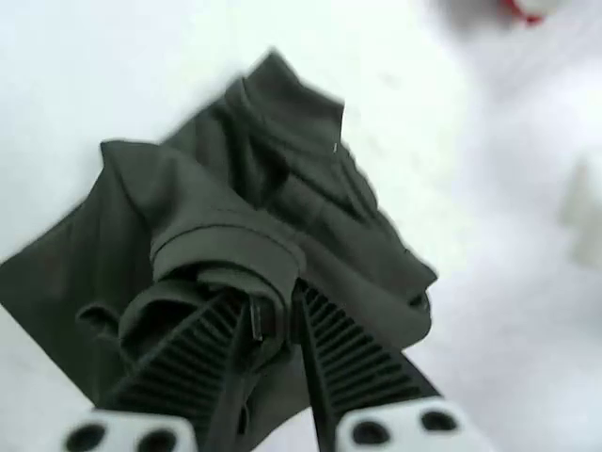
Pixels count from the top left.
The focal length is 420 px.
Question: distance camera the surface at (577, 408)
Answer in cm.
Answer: The surface at (577, 408) sits about 21.5 cm away.

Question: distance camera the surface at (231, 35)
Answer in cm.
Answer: The surface at (231, 35) sits about 19.4 cm away.

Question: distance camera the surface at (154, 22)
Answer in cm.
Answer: The surface at (154, 22) sits about 19.4 cm away.

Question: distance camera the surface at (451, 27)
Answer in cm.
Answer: The surface at (451, 27) sits about 19.2 cm away.

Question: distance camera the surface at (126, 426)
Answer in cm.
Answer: The surface at (126, 426) sits about 7.2 cm away.

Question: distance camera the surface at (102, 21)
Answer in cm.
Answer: The surface at (102, 21) sits about 19.5 cm away.

